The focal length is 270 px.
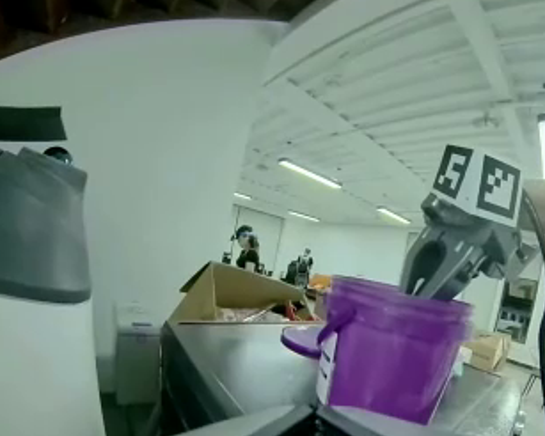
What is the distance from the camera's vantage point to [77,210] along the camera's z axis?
9.01 inches

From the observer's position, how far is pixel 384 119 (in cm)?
265.1

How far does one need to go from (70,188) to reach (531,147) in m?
2.945

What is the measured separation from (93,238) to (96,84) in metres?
0.703

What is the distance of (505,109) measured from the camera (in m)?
1.499

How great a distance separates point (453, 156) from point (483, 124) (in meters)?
1.989

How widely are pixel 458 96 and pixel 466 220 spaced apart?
7.772 feet

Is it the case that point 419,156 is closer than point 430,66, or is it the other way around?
point 430,66

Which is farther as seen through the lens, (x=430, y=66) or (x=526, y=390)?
(x=526, y=390)

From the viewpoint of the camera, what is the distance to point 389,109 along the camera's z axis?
2.439 meters

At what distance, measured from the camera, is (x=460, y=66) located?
1.590 meters

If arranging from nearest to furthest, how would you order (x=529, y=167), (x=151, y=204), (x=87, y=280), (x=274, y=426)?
(x=274, y=426) < (x=87, y=280) < (x=151, y=204) < (x=529, y=167)

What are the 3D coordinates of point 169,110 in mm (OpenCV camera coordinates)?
(-531, -562, 1369)

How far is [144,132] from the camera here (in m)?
1.301

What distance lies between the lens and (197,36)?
1.398 meters

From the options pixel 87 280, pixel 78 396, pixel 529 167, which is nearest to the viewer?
pixel 78 396

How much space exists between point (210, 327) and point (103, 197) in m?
0.992

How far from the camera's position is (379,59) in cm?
186.8

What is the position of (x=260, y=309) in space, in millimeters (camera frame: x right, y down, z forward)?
(-62, 409, 1164)

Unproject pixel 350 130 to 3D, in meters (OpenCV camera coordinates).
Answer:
(0.858, -1.022, 2.977)

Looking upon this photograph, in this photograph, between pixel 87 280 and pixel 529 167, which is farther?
pixel 529 167

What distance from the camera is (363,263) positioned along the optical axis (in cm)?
495.0

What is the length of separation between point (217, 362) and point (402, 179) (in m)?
4.117
